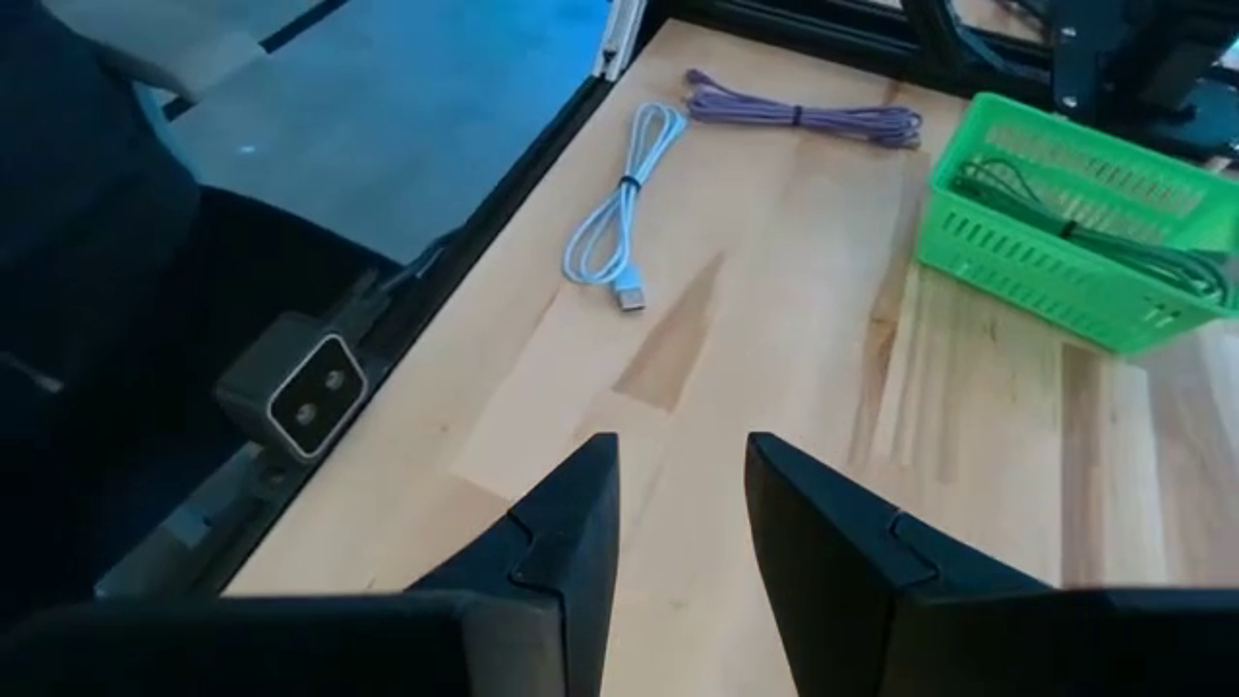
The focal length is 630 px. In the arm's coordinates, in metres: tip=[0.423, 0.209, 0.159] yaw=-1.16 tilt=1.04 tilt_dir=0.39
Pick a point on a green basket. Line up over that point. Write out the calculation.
Green basket: pixel (1129, 192)
Going straight down, the gripper lands at: (647, 671)
Offset right in the picture ≈ 0.287 m
Offset up in the picture ≈ 0.249 m
Picture right, in the arm's axes = (cos(yaw), sin(yaw)) = (cos(-1.16), sin(-1.16)) = (0.399, -0.917)
Picture up, in the arm's axes = (-sin(yaw), cos(yaw)) = (0.917, 0.399)
Move = offset right · picture right + offset up · picture up = 0.287 · (0.399, -0.917) + 0.249 · (0.917, 0.399) = (0.343, -0.164) m
Goal = tip + move = (0.423, 0.209) + (0.343, -0.164) = (0.766, 0.045) m
Distance to move = √(0.343² + (-0.164)²) = 0.380 m
Lined up to begin with (within 0.02 m)? 0.380 ≥ 0.02, so no
